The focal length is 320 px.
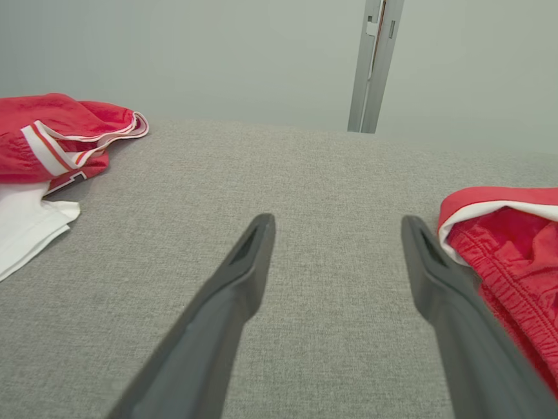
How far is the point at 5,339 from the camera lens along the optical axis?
200 millimetres

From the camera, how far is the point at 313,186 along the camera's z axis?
0.32 meters

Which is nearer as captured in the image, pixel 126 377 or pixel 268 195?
pixel 126 377

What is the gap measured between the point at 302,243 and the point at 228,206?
80 millimetres

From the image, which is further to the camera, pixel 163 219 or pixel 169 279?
pixel 163 219

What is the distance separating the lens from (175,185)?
320 millimetres

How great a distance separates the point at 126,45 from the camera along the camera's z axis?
73.1 centimetres

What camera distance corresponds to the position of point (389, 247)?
0.816ft

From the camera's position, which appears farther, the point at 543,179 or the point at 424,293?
the point at 543,179

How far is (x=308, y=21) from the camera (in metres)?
0.67

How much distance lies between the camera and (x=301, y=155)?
376mm

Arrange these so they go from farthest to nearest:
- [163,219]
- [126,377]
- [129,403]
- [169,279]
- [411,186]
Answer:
[411,186] > [163,219] > [169,279] > [126,377] > [129,403]

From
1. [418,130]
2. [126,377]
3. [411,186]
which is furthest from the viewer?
[418,130]

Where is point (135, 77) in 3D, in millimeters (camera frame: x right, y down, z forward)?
(-327, -305, 771)

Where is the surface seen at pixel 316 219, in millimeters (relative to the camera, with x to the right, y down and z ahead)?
(33, 9, 276)

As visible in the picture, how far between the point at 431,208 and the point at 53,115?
394 millimetres

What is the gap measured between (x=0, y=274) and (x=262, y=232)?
23.0 cm

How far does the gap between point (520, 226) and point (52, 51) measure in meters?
0.94

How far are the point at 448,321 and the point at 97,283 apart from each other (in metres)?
0.23

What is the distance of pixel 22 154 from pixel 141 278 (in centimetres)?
13.7

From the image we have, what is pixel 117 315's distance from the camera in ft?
0.69

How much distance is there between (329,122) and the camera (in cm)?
79.3

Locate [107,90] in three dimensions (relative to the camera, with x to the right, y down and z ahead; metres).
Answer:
(-0.399, -0.281, 0.793)
